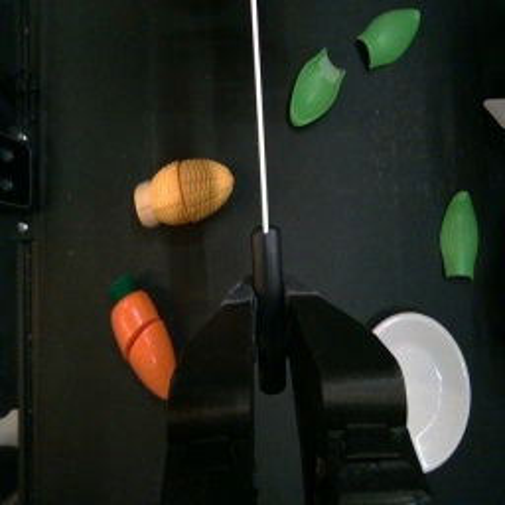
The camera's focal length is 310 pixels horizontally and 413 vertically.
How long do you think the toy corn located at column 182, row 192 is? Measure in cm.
7.6 cm.
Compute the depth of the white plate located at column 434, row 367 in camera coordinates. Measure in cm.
25.8 cm.
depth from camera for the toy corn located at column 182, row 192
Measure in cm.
23.2 cm.
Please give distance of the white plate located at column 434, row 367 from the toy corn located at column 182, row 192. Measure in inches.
9.2 in.
